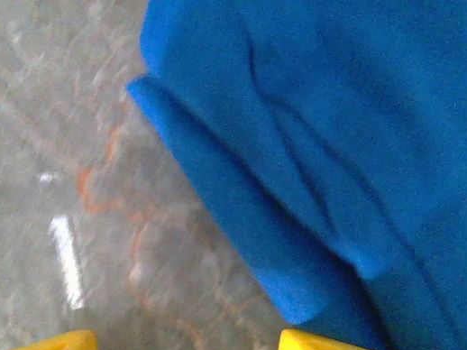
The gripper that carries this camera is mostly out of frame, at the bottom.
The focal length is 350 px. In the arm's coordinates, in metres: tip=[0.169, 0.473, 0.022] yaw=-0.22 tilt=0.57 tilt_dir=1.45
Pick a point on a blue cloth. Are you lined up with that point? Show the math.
Blue cloth: pixel (315, 119)
Spot straight below the gripper: (189, 342)
Offset right in the image ≈ 0.035 m
Offset up in the image ≈ 0.061 m
Image right, in the arm's axes = (cos(yaw), sin(yaw)) = (cos(-0.22), sin(-0.22)) = (0.976, -0.218)
Image up, in the arm's axes = (-sin(yaw), cos(yaw)) = (0.218, 0.976)
Move = offset right × image right + offset up × image up = 0.035 × (0.976, -0.218) + 0.061 × (0.218, 0.976) = (0.047, 0.052) m
New position = tip + move = (0.169, 0.473) + (0.047, 0.052) = (0.216, 0.525) m
Distance to move = √(0.047² + 0.052²) = 0.070 m
Lined up (within 0.02 m)? 0.070 ≥ 0.02, so no
